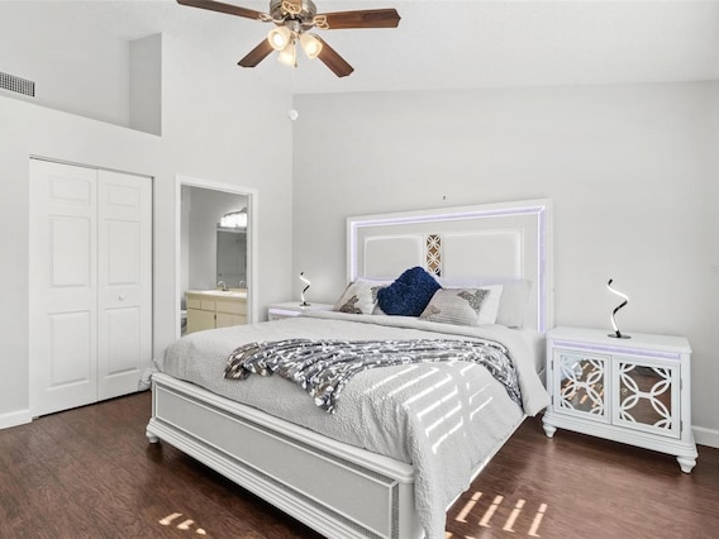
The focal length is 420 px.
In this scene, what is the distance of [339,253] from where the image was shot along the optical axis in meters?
4.74

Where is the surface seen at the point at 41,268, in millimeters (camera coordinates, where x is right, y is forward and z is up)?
(-2452, 3176, 5)

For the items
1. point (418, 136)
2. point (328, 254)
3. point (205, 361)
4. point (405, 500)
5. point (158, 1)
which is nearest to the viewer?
point (405, 500)

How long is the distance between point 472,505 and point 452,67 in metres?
3.12

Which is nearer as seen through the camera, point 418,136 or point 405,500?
point 405,500

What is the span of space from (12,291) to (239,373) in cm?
215

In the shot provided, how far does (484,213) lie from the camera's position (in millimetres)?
3655

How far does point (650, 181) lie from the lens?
2.97 metres

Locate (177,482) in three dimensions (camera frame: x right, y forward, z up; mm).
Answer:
(-977, 2230, -1147)

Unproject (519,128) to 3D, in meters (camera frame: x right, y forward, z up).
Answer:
(1.33, 3.50, 1.17)

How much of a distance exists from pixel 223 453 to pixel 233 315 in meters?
2.94

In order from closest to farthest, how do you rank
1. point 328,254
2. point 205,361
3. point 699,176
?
1. point 205,361
2. point 699,176
3. point 328,254

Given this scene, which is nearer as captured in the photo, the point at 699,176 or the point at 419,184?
the point at 699,176

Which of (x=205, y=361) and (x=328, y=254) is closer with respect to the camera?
(x=205, y=361)

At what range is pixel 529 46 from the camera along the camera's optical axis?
2.88m

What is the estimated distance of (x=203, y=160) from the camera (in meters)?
4.19

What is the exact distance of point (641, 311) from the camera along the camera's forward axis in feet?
9.82

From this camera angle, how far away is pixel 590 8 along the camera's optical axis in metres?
2.38

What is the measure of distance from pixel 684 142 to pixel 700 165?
0.61 ft

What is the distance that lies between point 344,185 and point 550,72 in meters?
2.27

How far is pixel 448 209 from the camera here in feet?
12.6

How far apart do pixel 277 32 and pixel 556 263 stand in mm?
2595

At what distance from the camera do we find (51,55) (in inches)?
141
